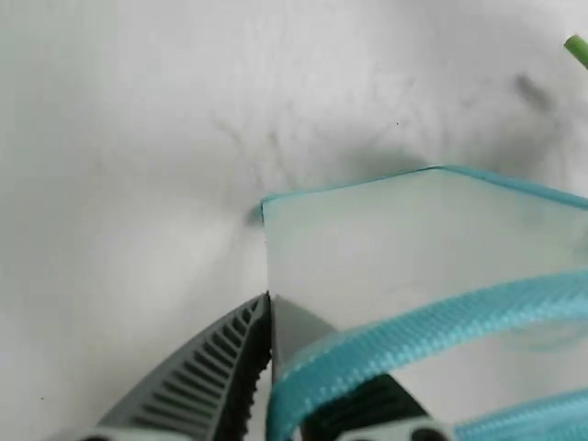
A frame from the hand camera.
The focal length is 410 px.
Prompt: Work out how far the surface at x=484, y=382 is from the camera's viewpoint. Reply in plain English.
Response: Its depth is about 197 mm.

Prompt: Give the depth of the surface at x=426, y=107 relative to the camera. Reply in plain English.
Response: I'd say 282 mm.

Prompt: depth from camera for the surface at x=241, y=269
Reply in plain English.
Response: Close to 282 mm.

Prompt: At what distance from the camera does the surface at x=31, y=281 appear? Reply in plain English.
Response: The surface at x=31, y=281 sits about 290 mm away.

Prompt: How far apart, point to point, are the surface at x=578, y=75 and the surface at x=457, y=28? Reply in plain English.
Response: That's roughly 86 mm.

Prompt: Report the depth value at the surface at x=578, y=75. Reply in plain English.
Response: The camera is 277 mm from the surface at x=578, y=75.

